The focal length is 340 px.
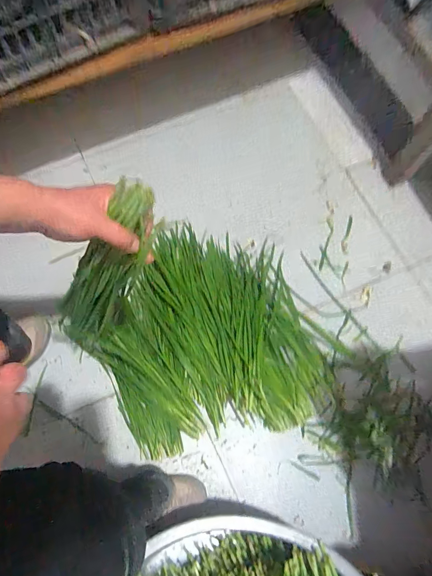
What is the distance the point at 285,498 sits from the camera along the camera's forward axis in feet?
2.060

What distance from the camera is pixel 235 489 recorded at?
634 millimetres

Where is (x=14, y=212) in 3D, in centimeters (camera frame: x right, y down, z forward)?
(-19.3, -6.8, 31.8)

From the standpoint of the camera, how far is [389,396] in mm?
722

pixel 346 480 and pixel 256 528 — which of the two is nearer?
pixel 256 528

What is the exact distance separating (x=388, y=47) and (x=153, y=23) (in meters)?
0.518

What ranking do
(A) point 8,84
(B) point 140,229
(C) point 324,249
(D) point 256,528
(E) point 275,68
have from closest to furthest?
(B) point 140,229
(D) point 256,528
(A) point 8,84
(C) point 324,249
(E) point 275,68

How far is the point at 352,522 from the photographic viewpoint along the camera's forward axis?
600 millimetres

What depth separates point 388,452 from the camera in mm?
659

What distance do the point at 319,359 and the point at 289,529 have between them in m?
0.354

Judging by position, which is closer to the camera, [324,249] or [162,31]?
[162,31]

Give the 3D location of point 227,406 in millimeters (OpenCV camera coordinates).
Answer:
(23, 256, 684)

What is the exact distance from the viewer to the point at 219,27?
2.502 ft

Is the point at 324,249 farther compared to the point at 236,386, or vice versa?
the point at 324,249

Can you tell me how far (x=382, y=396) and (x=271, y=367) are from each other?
0.245 m

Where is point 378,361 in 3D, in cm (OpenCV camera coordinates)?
(34.1, 17.0, 75.8)

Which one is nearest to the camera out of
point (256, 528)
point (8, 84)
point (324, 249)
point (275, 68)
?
point (256, 528)

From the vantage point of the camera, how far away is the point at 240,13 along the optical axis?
76.1 centimetres

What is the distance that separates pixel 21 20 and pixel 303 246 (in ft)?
2.182

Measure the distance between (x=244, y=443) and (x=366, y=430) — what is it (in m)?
0.252

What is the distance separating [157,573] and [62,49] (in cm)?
94.2

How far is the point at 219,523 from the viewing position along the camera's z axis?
0.467 m

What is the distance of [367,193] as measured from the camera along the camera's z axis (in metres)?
0.954
